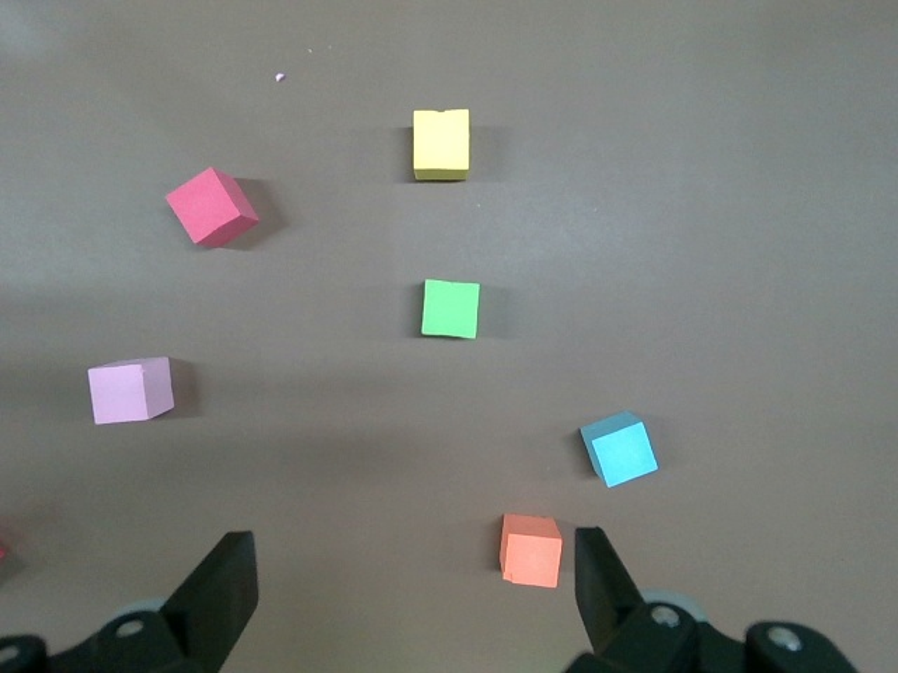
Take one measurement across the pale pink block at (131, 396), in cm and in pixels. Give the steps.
Actual span ~ 6.4 cm
Edges: (127, 361), (135, 420)
Apparent span = sqrt((135 - 127)**2 + (420 - 361)**2) = 60 px
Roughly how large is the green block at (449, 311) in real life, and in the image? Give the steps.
Actual span ~ 5.8 cm
Edges: (448, 335), (452, 282)
Apparent span = sqrt((452 - 448)**2 + (335 - 282)**2) = 53 px
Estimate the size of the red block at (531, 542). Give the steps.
Actual span ~ 7.5 cm
Edges: (527, 583), (534, 516)
Apparent span = sqrt((534 - 527)**2 + (583 - 516)**2) = 67 px
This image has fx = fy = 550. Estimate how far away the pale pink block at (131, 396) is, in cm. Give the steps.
Depth = focal length * actual span / apparent span = 550 * 6.4 / 60 = 58.7 cm
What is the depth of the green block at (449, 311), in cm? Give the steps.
Depth = focal length * actual span / apparent span = 550 * 5.8 / 53 = 60.2 cm
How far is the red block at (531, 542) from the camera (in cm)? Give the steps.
Depth = focal length * actual span / apparent span = 550 * 7.5 / 67 = 61.6 cm
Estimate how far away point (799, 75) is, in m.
0.617
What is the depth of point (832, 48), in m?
0.614
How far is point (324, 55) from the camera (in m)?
0.616
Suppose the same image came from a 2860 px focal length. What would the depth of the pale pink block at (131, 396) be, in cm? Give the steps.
Depth = focal length * actual span / apparent span = 2860 * 6.4 / 60 = 305.1 cm
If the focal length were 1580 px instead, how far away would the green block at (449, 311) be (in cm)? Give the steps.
Depth = focal length * actual span / apparent span = 1580 * 5.8 / 53 = 172.9 cm
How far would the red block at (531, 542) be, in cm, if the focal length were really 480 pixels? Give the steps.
Depth = focal length * actual span / apparent span = 480 * 7.5 / 67 = 53.7 cm
